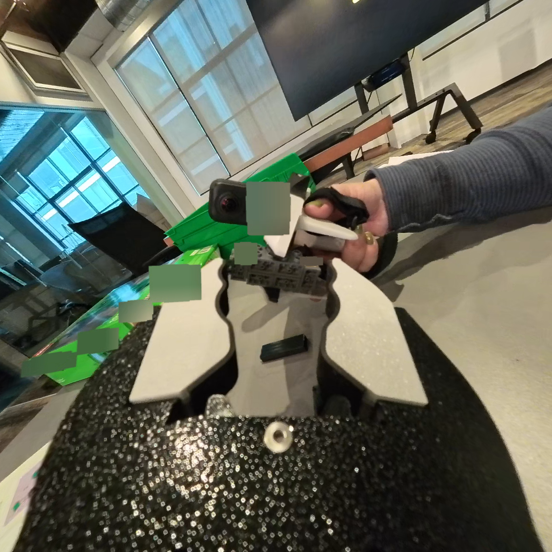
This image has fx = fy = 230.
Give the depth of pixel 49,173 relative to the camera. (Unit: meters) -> about 4.053 m
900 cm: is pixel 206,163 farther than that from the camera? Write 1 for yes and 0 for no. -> 0
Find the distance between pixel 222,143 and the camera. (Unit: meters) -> about 3.734 m
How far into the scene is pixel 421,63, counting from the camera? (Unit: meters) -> about 2.885 m
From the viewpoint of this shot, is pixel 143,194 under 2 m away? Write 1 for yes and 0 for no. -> 0
